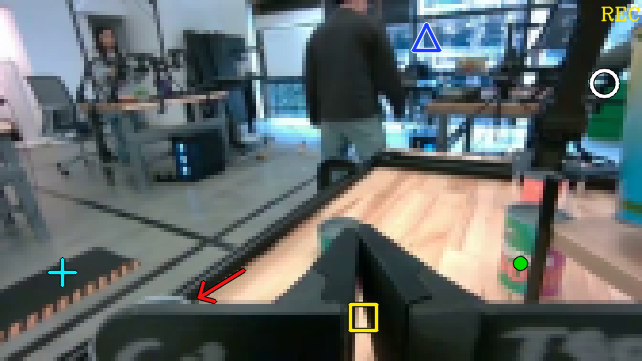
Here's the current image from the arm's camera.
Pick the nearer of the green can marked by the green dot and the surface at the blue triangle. green can marked by the green dot
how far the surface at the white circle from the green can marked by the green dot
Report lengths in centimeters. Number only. 302.0
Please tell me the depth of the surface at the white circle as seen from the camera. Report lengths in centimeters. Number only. 248.5
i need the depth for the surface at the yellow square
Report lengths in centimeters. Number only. 33.9
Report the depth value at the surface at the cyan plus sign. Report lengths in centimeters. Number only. 199.7
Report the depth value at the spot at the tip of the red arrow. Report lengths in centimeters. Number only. 37.9
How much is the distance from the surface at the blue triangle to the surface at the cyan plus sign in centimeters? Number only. 445.9
